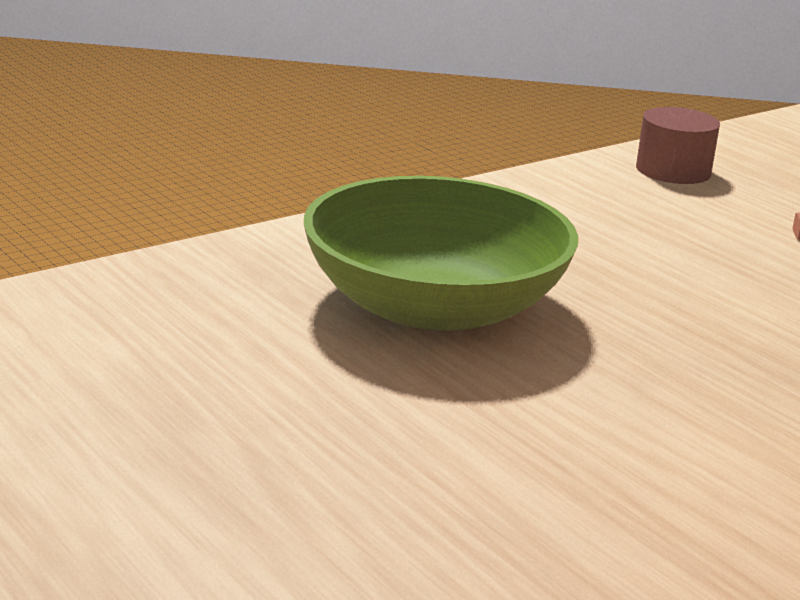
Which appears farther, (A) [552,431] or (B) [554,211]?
(B) [554,211]

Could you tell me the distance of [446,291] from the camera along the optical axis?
1.439 feet

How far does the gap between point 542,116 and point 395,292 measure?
2.780 metres

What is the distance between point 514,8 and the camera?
131.61 inches

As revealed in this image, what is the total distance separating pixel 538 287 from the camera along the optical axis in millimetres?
453

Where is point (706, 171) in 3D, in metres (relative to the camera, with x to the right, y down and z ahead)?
(0.136, -0.057, 0.619)

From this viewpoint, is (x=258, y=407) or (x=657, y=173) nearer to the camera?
(x=258, y=407)

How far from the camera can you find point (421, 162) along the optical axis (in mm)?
2848

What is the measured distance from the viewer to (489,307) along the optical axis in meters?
0.447

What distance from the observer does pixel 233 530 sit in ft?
1.189

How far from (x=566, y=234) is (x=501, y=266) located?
33 mm

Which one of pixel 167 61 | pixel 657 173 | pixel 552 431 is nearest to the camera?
pixel 552 431

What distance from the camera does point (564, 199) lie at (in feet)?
1.937

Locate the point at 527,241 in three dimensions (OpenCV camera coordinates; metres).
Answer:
(0.046, -0.021, 0.505)

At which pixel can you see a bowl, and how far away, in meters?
[439,248], 0.517 meters

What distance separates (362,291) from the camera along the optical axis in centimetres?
45.1

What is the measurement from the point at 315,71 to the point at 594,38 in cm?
67.9
